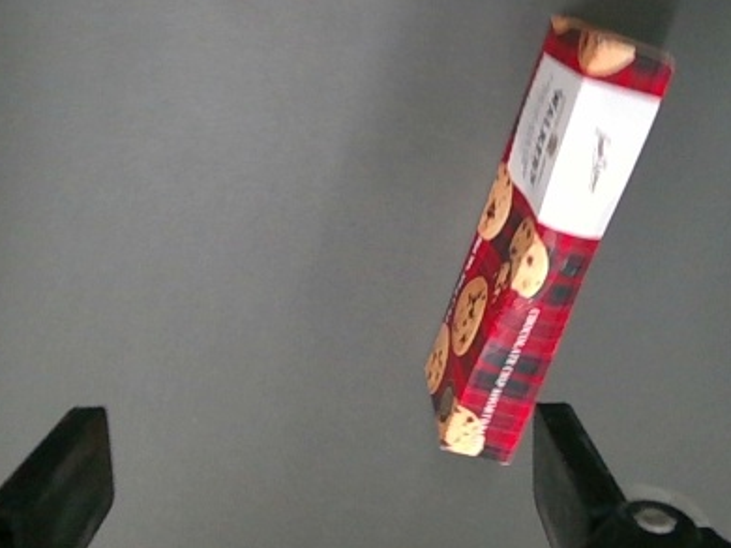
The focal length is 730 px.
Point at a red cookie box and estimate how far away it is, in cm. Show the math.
Position in the image: (548, 239)
Opposite edges: (454, 453), (617, 34)
Apparent size = sqrt((617 - 454)^2 + (453 - 34)^2) = 450 px
True size: about 23.0 cm
Distance from the camera = focal length * true size / apparent size = 730 * 23.0 / 450 = 37.3 cm
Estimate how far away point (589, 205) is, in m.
0.348
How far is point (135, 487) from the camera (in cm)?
54.1
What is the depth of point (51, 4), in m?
0.436
